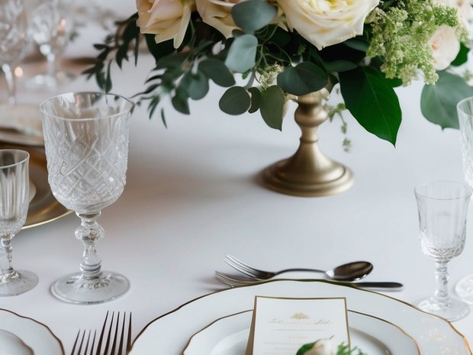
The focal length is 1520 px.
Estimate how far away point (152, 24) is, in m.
1.480
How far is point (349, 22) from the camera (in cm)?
143.9
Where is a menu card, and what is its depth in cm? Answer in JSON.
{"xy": [285, 342], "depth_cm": 126.0}
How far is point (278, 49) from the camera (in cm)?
149.7
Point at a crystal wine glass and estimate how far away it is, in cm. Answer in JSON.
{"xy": [86, 179], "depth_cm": 140.8}
